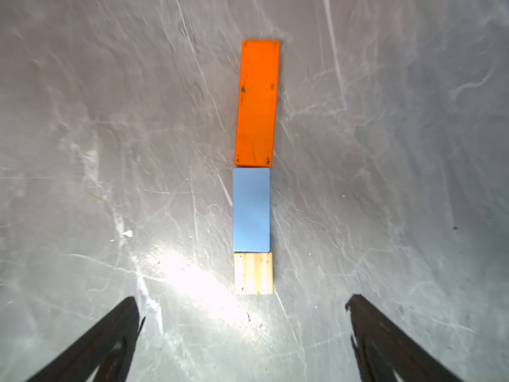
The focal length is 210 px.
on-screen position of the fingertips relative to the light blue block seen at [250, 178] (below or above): Below.
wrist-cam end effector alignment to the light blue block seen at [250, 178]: Right: 3 millimeters / up: 20 millimeters.
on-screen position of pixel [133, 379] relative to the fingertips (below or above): Below.
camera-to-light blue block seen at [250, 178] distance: 163 millimeters.
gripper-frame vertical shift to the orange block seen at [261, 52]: Up: 100 millimeters.
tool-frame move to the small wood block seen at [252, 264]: Right: 5 millimeters / down: 36 millimeters / forward: 60 millimeters.
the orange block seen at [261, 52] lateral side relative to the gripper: Right.
